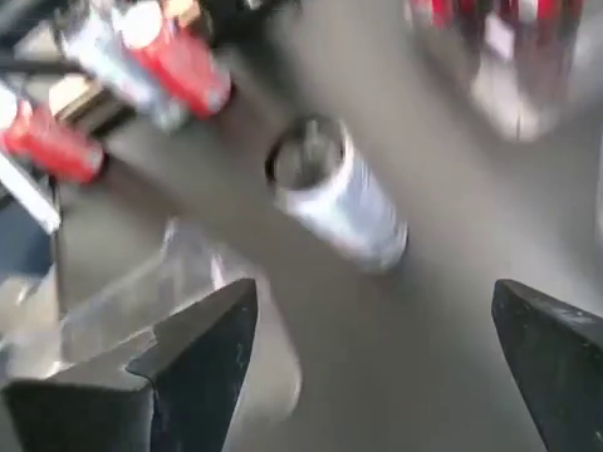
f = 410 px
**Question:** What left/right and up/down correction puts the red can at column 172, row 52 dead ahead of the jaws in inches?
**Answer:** left: 7.5 inches; up: 3.2 inches

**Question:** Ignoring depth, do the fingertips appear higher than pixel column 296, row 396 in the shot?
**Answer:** yes

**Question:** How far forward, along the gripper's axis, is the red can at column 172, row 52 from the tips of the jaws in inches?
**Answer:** 15.1 inches

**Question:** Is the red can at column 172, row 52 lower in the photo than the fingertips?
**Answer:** no

